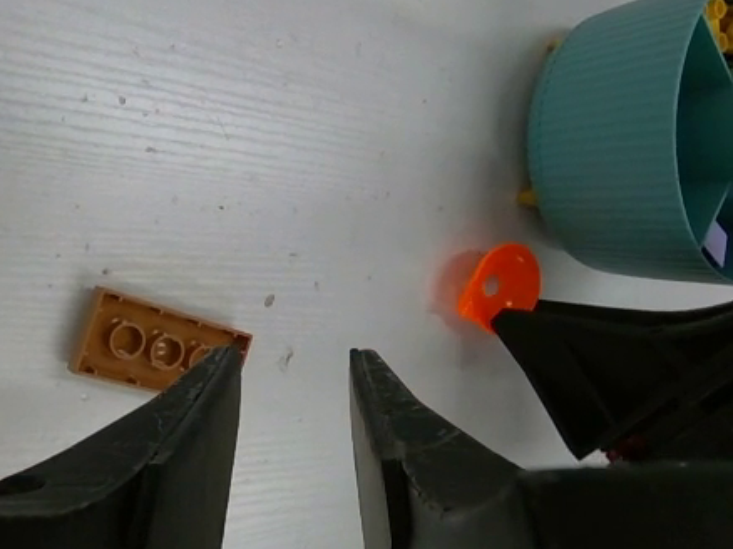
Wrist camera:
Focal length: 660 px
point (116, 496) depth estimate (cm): 6.6
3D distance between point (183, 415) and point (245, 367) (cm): 17.5
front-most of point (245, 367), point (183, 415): point (183, 415)
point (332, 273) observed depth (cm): 29.7
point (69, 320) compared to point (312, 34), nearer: point (69, 320)
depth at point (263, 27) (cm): 26.8
